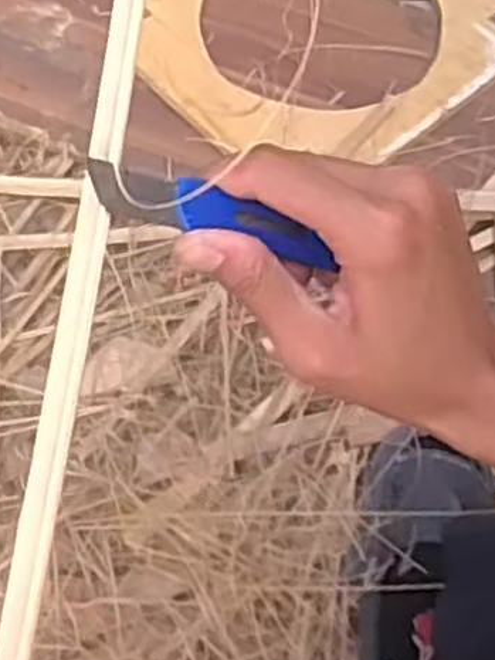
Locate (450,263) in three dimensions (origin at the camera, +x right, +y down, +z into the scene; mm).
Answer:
(73, -25, 343)

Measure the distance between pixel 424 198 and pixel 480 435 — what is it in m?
0.092

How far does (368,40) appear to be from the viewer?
1190 mm

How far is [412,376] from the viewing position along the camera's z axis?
348 millimetres

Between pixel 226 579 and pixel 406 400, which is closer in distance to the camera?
pixel 406 400

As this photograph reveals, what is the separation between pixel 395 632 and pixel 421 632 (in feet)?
0.298

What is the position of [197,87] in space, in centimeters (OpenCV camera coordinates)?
(-6.2, -30.6, 116.3)

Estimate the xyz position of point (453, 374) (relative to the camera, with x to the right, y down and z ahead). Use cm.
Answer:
(7.5, 1.5, 35.2)

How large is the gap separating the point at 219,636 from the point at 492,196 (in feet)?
1.779

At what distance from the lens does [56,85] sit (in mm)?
1186

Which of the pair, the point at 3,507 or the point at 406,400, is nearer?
the point at 406,400

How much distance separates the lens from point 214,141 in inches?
43.56

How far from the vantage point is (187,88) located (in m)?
1.164

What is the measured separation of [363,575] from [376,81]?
61.3cm

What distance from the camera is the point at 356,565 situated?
91.7cm

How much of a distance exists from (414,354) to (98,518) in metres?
0.637

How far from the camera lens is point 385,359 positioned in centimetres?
34.4

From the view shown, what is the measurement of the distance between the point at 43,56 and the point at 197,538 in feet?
2.224

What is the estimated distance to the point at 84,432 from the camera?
0.962 meters

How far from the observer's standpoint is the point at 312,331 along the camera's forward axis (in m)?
0.341
